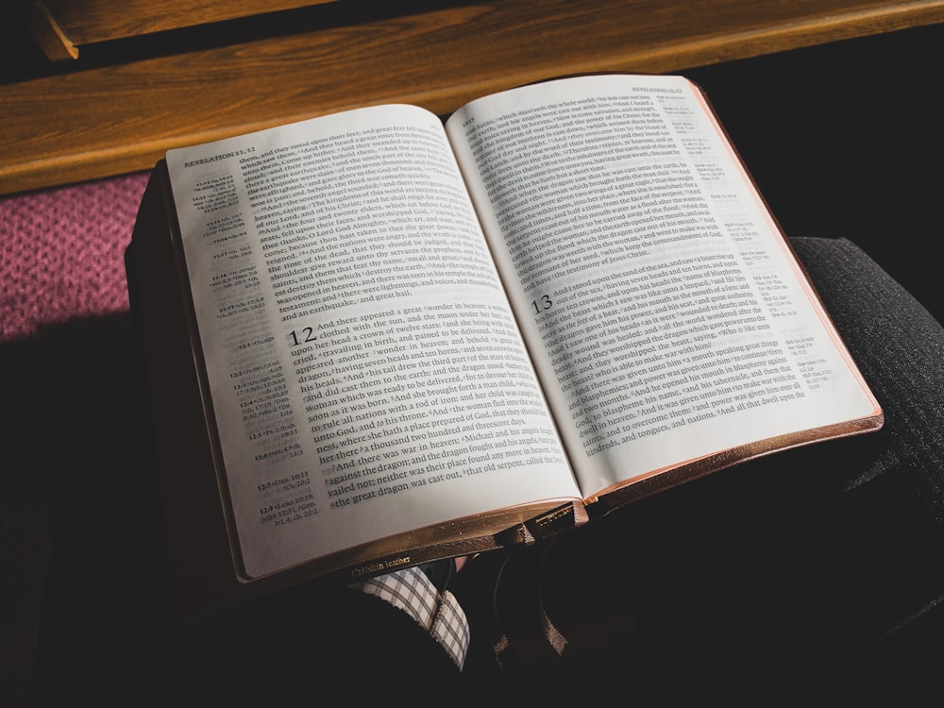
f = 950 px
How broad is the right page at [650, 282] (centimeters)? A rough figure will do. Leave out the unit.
11

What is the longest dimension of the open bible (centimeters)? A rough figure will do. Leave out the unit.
25

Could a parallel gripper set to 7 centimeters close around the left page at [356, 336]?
no

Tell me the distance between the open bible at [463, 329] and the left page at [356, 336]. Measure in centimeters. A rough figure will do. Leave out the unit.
4

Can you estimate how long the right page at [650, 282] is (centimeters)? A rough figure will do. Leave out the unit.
17

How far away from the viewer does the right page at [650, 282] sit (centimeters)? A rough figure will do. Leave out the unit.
37

